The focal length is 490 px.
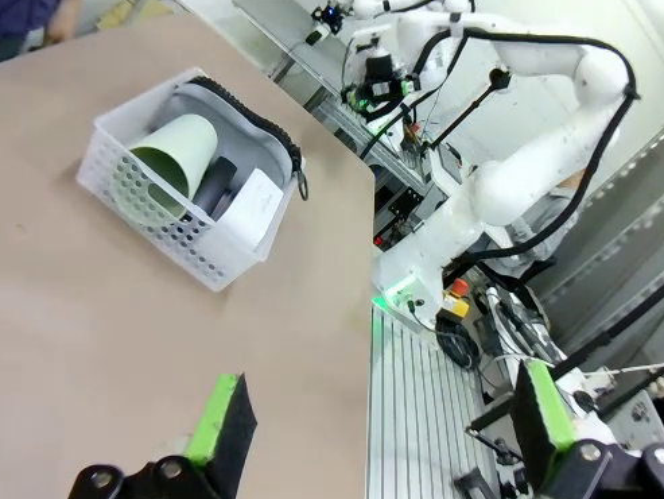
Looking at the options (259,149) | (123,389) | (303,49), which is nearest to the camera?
(123,389)

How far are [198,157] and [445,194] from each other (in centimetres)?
179.3

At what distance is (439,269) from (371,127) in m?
1.051

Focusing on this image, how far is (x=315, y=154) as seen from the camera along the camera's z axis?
3.139 feet

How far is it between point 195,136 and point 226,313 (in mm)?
200

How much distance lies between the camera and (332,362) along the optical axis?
562mm

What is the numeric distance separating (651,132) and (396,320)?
3511mm

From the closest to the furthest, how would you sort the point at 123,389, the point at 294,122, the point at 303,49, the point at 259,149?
1. the point at 123,389
2. the point at 259,149
3. the point at 294,122
4. the point at 303,49

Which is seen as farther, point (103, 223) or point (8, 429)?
point (103, 223)

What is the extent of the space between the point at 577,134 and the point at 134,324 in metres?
0.810

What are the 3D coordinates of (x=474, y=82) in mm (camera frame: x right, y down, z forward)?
(926, -1077, 2955)

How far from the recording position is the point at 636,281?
10.697ft

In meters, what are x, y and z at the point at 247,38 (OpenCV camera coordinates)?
(-0.350, -0.854, 1.842)

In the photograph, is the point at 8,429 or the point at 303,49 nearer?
the point at 8,429

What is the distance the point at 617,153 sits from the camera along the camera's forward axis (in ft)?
11.285

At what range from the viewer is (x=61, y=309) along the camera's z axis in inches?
13.85

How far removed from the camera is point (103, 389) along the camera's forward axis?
337 millimetres

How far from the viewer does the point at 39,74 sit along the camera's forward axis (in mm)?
498

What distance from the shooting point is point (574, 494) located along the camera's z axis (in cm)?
7.4

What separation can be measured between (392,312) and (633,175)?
144.97 inches

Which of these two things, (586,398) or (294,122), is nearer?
(294,122)

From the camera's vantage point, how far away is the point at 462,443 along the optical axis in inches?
35.68

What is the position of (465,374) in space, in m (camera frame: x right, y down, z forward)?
(0.315, 0.299, 1.110)
